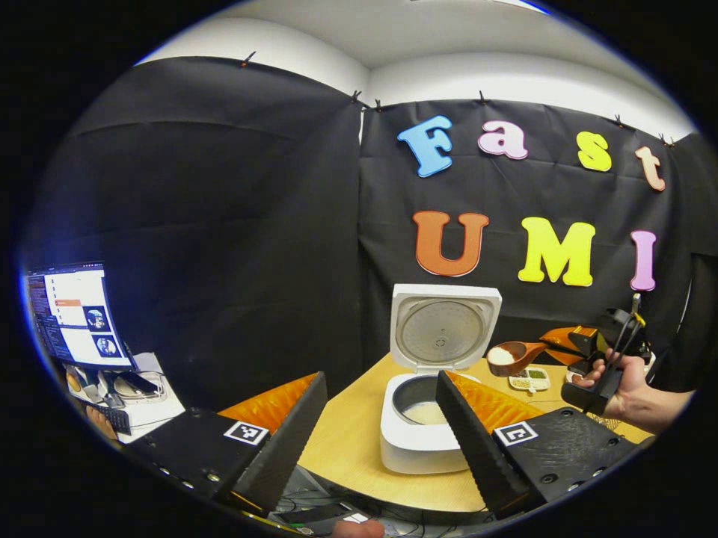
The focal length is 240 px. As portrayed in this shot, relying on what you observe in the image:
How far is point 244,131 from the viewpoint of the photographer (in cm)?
58.5

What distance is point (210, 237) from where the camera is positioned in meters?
0.592

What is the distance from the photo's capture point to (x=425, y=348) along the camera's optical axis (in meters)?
0.477

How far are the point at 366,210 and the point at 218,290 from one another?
2.323ft

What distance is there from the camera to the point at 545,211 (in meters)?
0.683

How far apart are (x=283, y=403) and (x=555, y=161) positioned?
3.702 ft

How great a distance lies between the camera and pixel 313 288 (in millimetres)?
880

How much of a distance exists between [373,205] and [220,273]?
697 mm

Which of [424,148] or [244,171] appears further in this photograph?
[424,148]

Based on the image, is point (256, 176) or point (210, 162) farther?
point (256, 176)

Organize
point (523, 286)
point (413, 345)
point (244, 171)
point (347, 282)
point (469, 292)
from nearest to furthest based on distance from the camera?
point (469, 292) < point (413, 345) < point (244, 171) < point (523, 286) < point (347, 282)

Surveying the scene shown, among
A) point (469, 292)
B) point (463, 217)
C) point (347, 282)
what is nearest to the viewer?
point (469, 292)

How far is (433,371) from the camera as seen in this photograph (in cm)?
48.6

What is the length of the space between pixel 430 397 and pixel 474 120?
46.79 inches

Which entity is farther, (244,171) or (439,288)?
(244,171)

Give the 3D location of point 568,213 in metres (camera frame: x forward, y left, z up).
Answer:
(0.629, -0.795, 0.253)

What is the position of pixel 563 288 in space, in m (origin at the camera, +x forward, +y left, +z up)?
(0.662, -0.774, -0.083)

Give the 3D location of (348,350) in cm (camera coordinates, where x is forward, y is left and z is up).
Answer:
(101.4, 5.3, -41.1)

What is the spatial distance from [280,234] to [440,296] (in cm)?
57.4

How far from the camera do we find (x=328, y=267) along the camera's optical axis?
925 millimetres

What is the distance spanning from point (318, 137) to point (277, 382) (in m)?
1.079

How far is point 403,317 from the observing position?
1.488 feet

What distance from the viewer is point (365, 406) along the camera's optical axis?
1.674 feet
